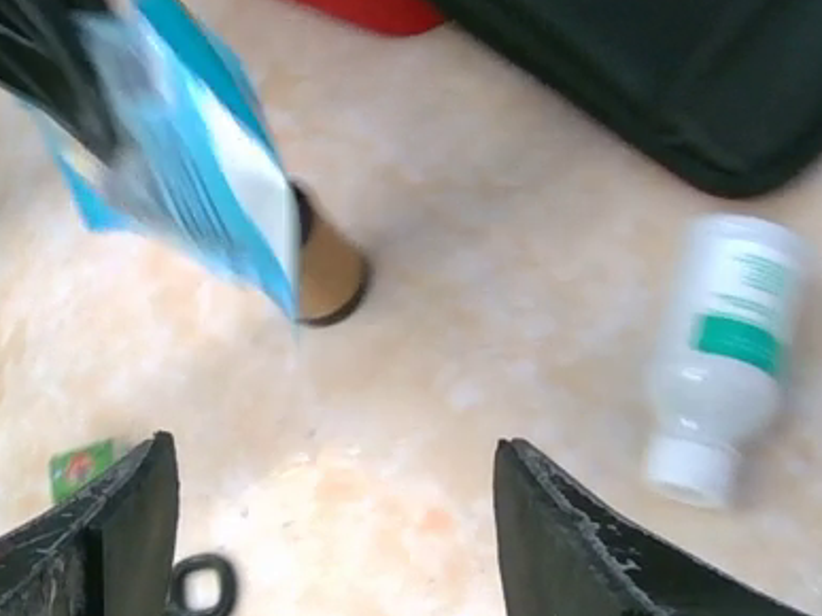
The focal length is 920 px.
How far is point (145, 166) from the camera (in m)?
0.262
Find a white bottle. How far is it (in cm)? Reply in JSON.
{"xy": [738, 287], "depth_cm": 31.7}
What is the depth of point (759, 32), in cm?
36.6
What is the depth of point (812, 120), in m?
0.362
